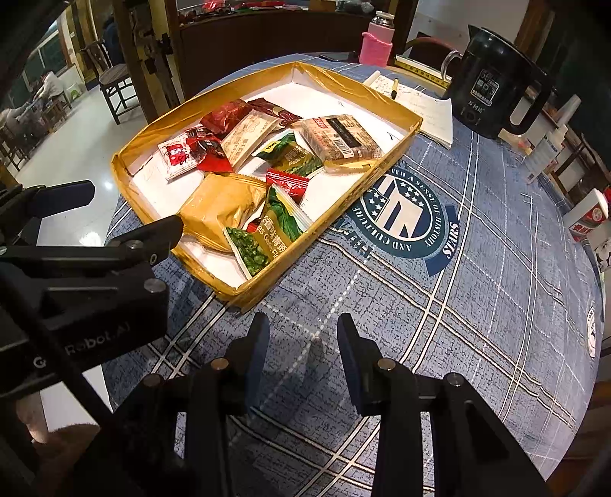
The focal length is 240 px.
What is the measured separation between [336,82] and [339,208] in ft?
0.810

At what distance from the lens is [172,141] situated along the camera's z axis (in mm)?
224

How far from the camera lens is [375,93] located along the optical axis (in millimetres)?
257

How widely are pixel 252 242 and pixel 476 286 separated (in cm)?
21.9

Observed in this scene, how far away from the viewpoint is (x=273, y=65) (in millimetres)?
420

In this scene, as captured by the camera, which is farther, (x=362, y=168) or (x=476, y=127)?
(x=476, y=127)

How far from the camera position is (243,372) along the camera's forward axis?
0.249ft

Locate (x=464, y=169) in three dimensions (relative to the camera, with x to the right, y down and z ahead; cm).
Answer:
(23.7, -13.1, 26.9)

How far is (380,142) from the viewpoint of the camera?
260 millimetres

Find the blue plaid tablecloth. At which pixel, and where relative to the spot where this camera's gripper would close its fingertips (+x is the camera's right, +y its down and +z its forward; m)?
[477, 306], offset (0.175, 0.011, 0.056)

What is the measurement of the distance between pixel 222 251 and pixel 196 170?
0.104 meters

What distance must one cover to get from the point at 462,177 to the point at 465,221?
0.083 meters

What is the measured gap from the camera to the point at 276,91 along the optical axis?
296 mm

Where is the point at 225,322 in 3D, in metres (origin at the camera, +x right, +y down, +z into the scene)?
(-0.057, 0.047, 0.163)

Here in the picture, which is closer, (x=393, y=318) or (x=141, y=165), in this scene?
(x=393, y=318)

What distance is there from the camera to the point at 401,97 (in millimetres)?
331

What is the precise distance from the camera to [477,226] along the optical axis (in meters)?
0.225

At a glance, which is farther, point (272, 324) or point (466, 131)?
point (466, 131)
